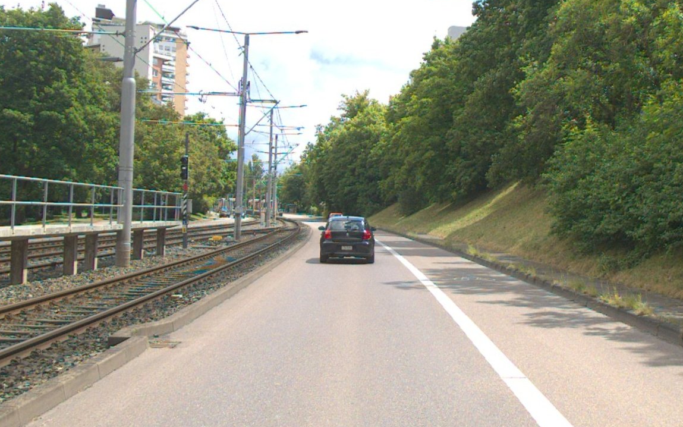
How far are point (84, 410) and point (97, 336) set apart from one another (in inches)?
162

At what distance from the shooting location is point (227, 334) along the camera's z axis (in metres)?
12.4

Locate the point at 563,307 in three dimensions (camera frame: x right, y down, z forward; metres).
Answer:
(3.76, 1.51, 16.04)

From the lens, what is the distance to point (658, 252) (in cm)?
2006

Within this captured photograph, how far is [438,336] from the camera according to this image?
1218cm

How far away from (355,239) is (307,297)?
37.1 ft

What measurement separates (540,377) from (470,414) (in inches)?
75.7

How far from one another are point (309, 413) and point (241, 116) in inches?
1796

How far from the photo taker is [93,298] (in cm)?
1717

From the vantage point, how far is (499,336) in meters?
12.2

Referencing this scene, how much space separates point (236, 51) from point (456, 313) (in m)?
39.6

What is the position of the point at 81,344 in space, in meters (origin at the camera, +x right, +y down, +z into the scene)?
(-3.03, 1.46, 11.44)

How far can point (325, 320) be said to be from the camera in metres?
14.0

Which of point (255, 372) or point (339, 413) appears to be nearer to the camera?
point (339, 413)

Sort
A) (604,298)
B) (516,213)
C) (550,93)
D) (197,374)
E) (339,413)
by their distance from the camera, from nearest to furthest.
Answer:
(339,413) → (197,374) → (604,298) → (550,93) → (516,213)

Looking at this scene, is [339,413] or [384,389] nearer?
[339,413]

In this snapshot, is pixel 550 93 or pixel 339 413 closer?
pixel 339 413

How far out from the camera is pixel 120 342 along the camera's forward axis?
10846 mm

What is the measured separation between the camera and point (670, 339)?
38.9 feet

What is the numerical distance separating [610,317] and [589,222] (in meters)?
8.96

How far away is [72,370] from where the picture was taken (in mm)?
8848

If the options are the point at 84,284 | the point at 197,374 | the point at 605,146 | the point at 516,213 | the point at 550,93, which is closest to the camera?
the point at 197,374

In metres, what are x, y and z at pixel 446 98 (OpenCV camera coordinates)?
(8.61, -9.03, 78.71)
